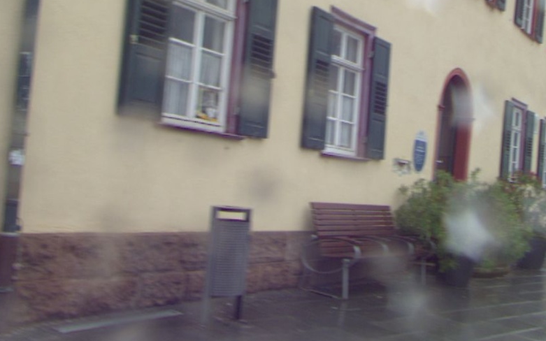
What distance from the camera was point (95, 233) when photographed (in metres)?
5.41

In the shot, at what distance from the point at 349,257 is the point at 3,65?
406 centimetres

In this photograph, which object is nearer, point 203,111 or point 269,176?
point 203,111

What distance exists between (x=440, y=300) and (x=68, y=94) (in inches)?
211

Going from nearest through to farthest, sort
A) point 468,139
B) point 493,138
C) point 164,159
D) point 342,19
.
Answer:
point 164,159
point 342,19
point 468,139
point 493,138

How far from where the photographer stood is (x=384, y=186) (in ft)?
31.0

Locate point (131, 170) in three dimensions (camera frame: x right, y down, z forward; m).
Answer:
(-1.16, 0.00, 5.70)

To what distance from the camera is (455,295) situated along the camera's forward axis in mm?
9097

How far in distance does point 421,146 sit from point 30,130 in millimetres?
6726

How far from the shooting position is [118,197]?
18.4ft

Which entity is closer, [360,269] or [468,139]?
[360,269]

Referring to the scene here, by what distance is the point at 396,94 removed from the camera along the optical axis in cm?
953

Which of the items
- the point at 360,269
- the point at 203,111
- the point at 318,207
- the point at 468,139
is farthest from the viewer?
the point at 468,139

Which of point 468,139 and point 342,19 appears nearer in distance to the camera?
point 342,19

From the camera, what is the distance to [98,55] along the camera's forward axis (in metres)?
5.38

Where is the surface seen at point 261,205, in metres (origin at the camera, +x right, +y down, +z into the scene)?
(-0.11, 0.35, 7.17)

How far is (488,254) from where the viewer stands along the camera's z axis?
29.0ft

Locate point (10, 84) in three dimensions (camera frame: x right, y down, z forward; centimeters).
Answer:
(-180, -57, 478)

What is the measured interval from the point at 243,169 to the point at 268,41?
1281 millimetres

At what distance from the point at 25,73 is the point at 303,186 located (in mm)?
3720

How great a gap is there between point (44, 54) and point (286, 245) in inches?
134

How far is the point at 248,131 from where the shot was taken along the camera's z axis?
6783 millimetres

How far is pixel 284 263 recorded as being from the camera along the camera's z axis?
747 cm
